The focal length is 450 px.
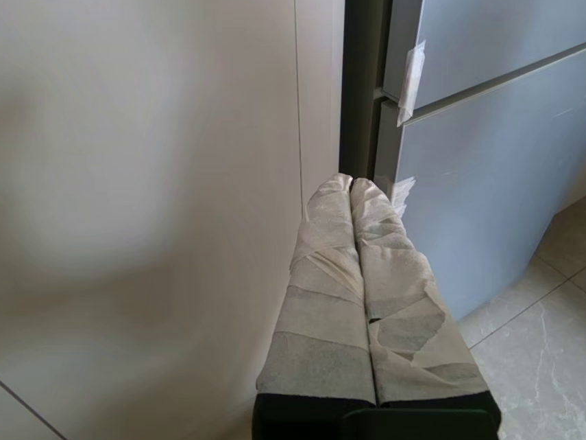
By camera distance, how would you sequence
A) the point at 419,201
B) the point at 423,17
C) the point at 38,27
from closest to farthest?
1. the point at 38,27
2. the point at 423,17
3. the point at 419,201

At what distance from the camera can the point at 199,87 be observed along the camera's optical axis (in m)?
0.484

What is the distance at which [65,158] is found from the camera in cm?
45.8

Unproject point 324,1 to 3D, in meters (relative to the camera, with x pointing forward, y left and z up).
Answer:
(0.494, -0.033, 0.239)

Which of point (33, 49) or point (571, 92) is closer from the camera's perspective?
point (33, 49)

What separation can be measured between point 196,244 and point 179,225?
48mm

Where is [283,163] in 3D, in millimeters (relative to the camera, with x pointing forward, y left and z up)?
(618, 15, 78)

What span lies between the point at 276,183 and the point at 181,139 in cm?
16.5

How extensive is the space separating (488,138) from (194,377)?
657 mm

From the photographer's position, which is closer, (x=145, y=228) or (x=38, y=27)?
(x=38, y=27)

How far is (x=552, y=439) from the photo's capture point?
101.3cm

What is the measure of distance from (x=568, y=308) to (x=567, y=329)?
66 millimetres

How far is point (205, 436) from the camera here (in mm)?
1035

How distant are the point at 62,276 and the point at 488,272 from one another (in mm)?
914

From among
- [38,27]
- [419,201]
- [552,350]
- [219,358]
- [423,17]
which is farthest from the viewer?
[552,350]

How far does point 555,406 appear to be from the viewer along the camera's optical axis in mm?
1075

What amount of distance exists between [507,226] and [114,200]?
79.6 centimetres

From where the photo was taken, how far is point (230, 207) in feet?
2.027

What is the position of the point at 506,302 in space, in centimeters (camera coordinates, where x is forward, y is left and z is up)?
(126.6, -59.9, -23.0)

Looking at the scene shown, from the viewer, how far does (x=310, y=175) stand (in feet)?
2.166

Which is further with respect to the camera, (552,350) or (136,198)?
(552,350)

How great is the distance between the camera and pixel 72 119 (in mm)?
437

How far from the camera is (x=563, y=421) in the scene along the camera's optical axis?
3.459 ft
